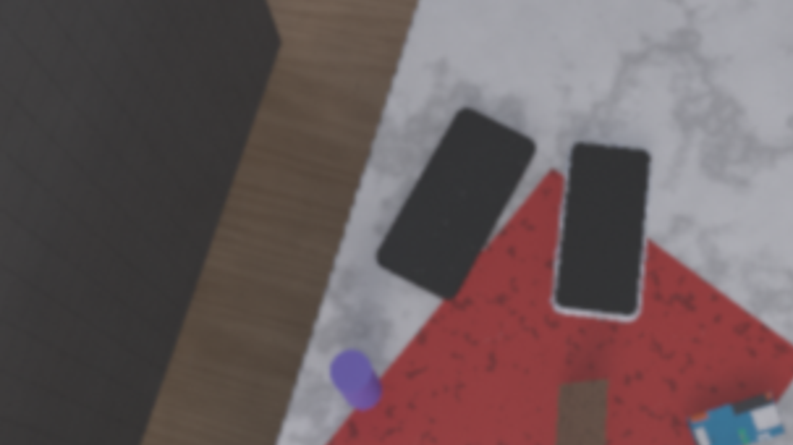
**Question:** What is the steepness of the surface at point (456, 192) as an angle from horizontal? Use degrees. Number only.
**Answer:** 0

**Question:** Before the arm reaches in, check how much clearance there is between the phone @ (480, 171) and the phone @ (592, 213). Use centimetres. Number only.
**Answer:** 2.5

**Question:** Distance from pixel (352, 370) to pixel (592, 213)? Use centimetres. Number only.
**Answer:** 24.2

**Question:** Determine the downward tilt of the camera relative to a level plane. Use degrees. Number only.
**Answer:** 73

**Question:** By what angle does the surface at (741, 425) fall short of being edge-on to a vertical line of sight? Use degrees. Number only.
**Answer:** 90

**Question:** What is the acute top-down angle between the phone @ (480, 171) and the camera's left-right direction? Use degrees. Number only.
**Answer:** 61

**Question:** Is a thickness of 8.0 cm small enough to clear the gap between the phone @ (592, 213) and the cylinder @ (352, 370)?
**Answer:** Yes

